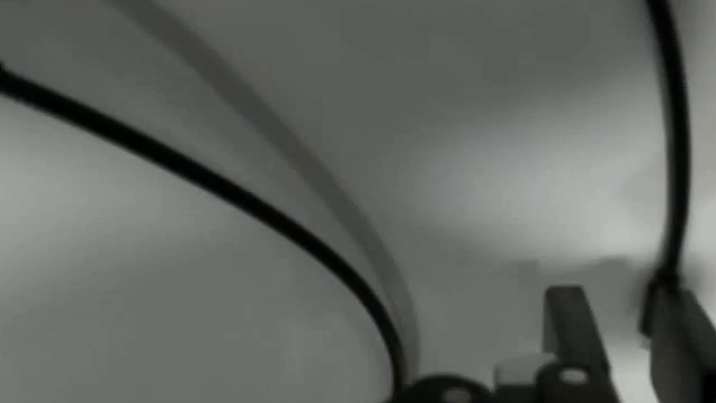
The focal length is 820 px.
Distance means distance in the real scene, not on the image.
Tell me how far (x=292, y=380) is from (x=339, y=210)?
62 millimetres

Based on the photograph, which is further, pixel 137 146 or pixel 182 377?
pixel 182 377

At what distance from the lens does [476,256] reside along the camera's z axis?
0.637ft

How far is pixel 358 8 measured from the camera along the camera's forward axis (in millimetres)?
149

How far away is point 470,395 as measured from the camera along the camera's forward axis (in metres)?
0.117

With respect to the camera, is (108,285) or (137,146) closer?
(137,146)

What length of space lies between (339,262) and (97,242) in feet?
0.167

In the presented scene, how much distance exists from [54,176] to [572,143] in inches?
4.10

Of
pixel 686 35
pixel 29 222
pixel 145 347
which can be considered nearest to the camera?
pixel 686 35

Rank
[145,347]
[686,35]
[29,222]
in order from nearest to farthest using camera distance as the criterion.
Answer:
[686,35] < [29,222] < [145,347]

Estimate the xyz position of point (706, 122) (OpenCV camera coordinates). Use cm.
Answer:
(7.6, -1.8, 17.0)

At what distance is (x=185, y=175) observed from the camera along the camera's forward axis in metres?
0.172

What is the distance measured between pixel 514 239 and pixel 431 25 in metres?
0.062

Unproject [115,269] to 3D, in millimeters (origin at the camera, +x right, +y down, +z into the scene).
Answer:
(-52, 15, 188)

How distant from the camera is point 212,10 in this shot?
148 millimetres

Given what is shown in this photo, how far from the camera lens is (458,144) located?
0.171 m

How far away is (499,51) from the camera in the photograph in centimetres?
15.6

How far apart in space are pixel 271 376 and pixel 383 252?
53 mm

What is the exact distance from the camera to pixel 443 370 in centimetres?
22.5

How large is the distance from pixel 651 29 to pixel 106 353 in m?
0.146

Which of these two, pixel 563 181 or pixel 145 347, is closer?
pixel 563 181

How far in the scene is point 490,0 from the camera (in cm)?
14.9

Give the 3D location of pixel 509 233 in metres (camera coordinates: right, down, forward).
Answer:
(0.036, 0.008, 0.190)
